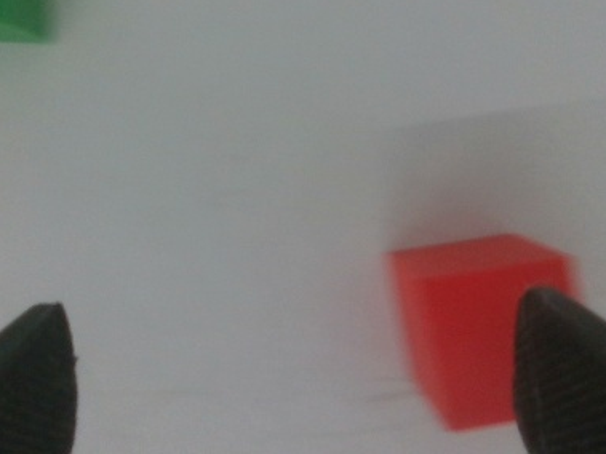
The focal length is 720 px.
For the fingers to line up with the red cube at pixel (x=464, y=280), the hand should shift 5.2 cm right.
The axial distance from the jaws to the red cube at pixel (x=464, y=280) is 9.0 cm.
